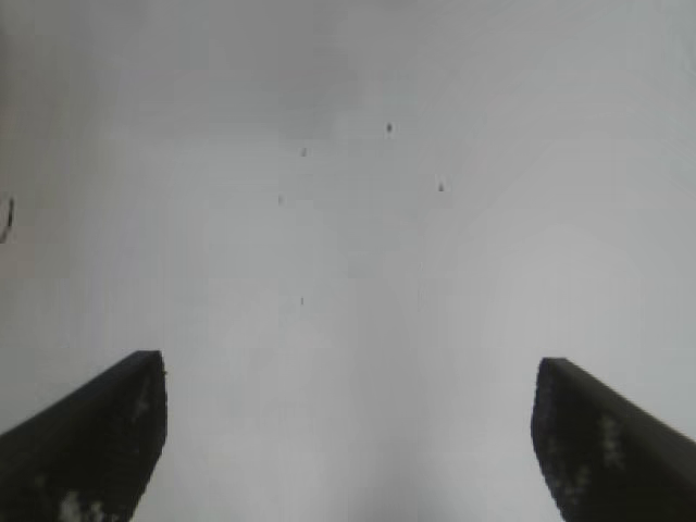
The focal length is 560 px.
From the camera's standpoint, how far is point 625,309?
0.988ft

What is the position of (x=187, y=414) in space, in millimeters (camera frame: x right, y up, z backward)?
(-96, -97, -329)

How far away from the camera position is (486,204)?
0.298 meters

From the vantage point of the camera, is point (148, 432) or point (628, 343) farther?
point (628, 343)

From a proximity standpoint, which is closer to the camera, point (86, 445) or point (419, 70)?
point (86, 445)

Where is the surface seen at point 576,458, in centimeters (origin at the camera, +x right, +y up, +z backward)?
(4.1, -3.8, -10.3)

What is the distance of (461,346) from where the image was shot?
31.1 cm

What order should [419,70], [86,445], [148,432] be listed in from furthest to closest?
[419,70] > [148,432] > [86,445]

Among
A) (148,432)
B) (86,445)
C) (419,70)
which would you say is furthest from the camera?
(419,70)

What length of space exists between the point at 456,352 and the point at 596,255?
91 millimetres

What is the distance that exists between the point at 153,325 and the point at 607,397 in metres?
0.273

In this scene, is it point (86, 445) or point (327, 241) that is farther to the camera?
point (327, 241)

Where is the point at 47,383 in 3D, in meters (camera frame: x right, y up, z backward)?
(-0.179, -0.079, -0.332)

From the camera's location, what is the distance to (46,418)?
0.088 m

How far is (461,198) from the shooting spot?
0.978 feet

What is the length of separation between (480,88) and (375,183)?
0.072 metres

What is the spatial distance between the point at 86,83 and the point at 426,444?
0.900 feet

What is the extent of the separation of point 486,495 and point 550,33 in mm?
255

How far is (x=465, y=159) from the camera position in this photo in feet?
0.967

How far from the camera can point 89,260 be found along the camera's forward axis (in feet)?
1.044

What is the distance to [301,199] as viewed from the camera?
0.304 metres

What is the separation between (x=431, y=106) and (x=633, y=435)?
0.229 m

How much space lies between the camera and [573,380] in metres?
0.106
